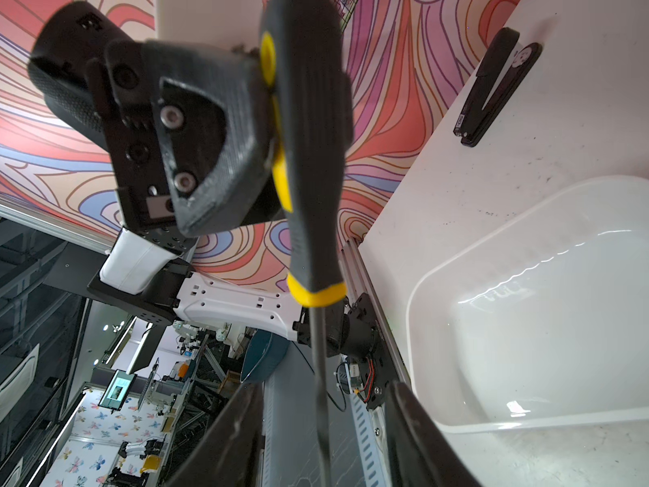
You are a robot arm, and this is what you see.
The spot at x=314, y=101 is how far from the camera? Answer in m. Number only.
0.060
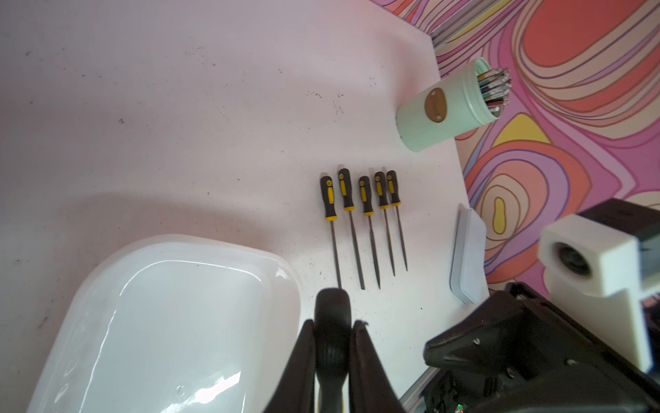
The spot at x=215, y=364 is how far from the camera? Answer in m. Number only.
0.227
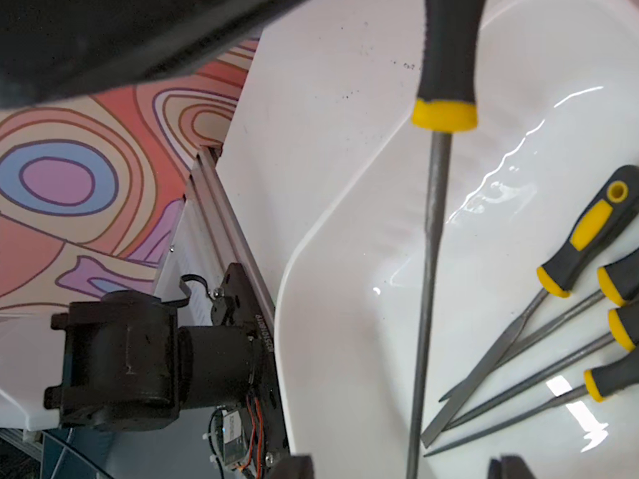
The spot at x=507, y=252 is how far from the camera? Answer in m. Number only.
0.239
